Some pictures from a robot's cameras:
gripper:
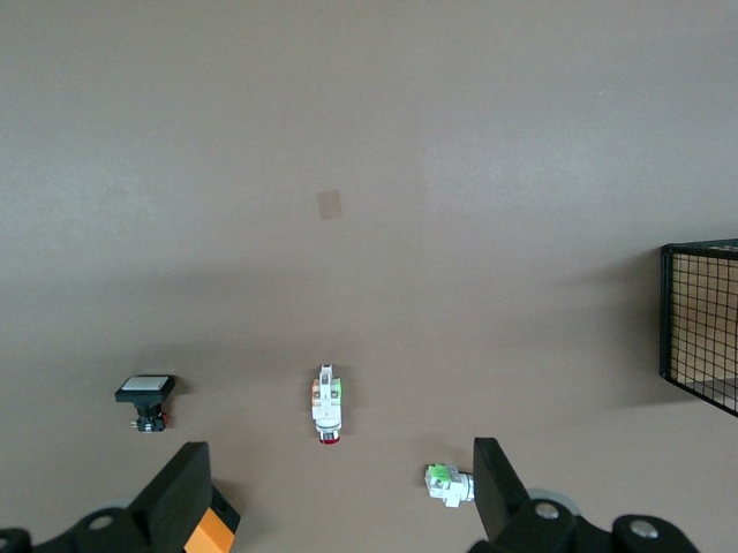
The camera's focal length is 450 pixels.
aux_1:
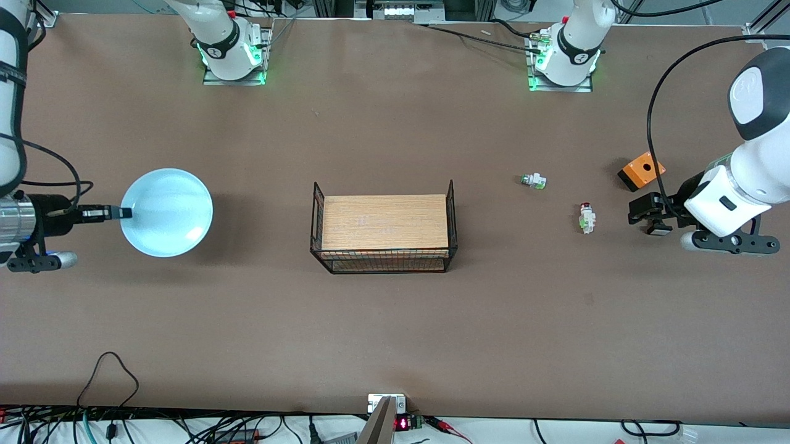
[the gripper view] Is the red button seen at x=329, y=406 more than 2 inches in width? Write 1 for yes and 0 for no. 0
